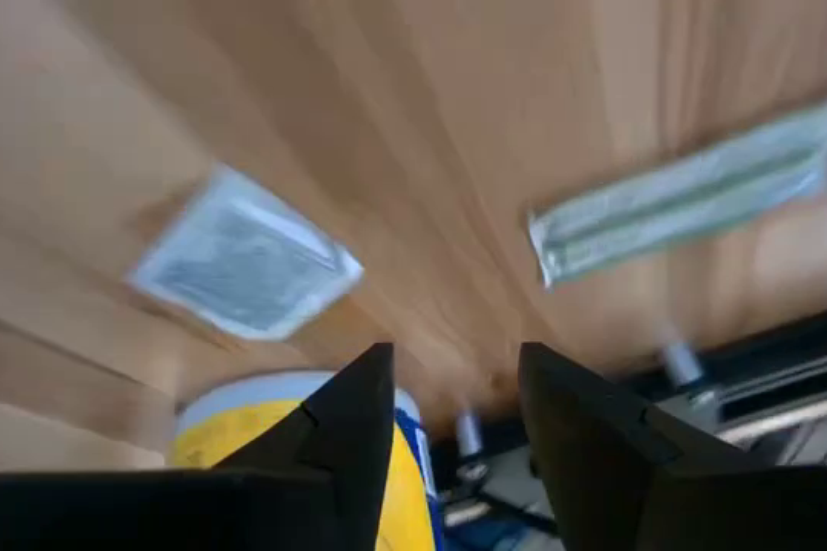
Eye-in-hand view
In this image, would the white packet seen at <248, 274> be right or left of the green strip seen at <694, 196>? Left.
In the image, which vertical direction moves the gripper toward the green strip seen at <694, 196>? Up.
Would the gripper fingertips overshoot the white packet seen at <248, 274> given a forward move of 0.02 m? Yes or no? No.
